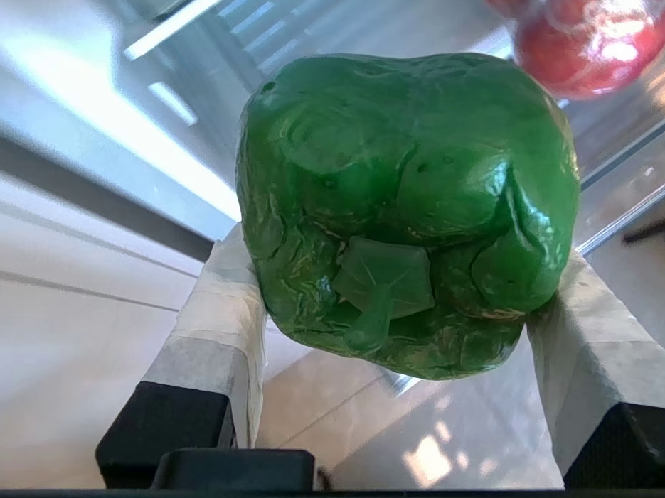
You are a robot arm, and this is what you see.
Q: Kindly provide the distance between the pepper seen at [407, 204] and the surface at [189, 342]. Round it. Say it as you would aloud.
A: Four centimetres.
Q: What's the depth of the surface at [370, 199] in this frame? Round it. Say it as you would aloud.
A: Eight centimetres.
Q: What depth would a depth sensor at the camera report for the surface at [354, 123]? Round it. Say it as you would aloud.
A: Eight centimetres.
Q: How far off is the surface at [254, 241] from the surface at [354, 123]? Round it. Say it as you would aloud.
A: Three centimetres.
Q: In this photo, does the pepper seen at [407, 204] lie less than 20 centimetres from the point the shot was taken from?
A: Yes.
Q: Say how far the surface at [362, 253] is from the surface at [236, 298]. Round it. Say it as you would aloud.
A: Three centimetres.
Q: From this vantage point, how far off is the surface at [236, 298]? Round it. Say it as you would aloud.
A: Nine centimetres.
